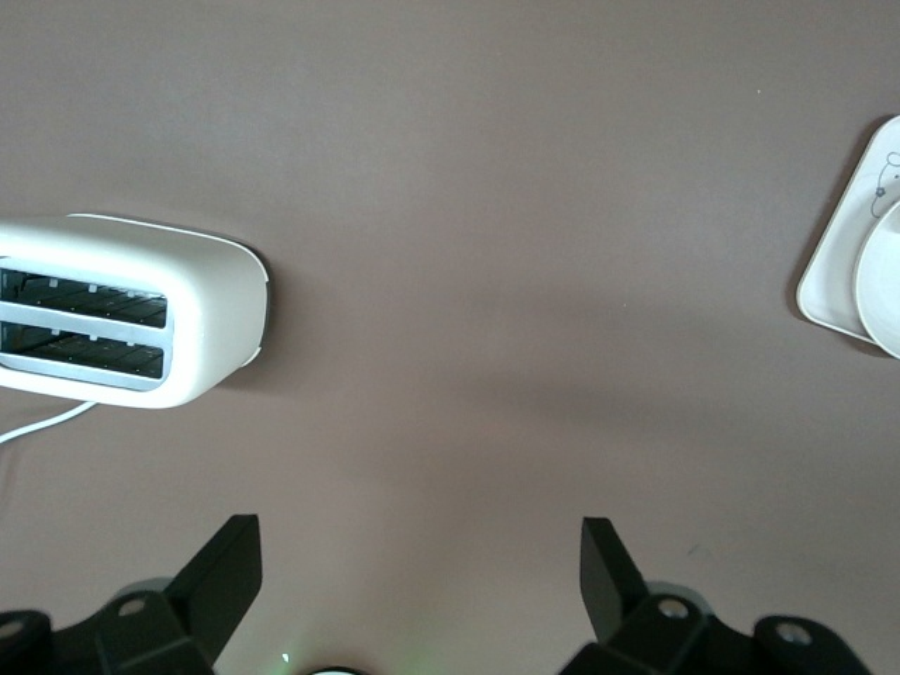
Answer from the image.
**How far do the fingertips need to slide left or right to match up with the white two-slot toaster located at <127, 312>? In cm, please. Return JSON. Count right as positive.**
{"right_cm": -26.7}

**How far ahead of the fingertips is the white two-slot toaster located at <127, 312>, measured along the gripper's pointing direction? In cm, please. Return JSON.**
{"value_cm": 29.9}

